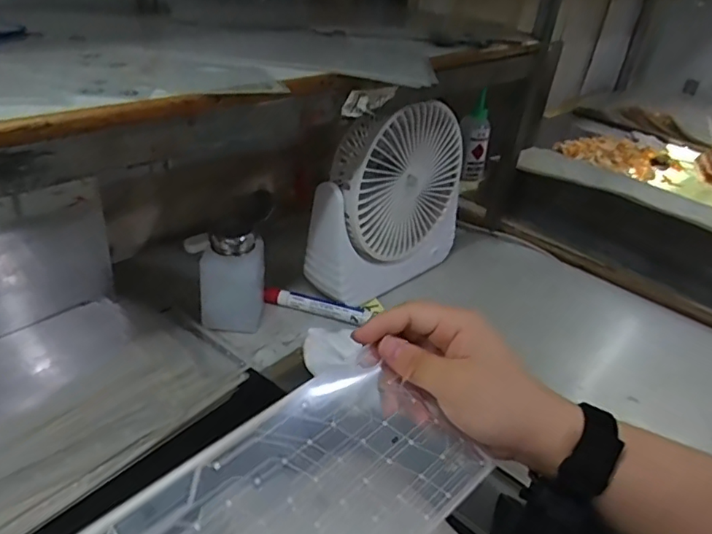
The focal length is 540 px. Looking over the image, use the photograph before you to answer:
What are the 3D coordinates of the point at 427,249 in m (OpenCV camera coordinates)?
(0.084, -0.021, 0.631)

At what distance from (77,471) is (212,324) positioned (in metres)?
0.181

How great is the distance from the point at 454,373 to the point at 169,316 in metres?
0.300

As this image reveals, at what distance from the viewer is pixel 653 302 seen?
65.3 cm

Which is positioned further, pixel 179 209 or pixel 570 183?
pixel 570 183

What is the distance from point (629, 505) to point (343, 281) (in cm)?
30.6

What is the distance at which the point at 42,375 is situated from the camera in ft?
1.350

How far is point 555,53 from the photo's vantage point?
4.280 ft

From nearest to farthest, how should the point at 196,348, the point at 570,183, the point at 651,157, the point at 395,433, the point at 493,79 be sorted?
the point at 395,433, the point at 196,348, the point at 493,79, the point at 570,183, the point at 651,157

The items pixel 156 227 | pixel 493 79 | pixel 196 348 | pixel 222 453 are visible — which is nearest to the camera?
pixel 222 453

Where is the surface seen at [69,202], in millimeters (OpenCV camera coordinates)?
(-238, -54, 450)

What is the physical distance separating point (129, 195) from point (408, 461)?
0.473 metres

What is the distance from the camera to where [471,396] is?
0.334 metres

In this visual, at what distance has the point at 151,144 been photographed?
0.983 ft

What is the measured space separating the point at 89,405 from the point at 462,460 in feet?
0.870

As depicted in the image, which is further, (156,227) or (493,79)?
(156,227)

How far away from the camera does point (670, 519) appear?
1.075 ft

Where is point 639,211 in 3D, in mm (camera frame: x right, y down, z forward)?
(373, -73, 711)

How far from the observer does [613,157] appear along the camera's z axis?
123.6cm

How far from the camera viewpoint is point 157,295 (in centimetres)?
55.5

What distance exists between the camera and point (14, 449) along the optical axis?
0.353m

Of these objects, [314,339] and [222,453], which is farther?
[314,339]

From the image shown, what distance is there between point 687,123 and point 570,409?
4.785 feet
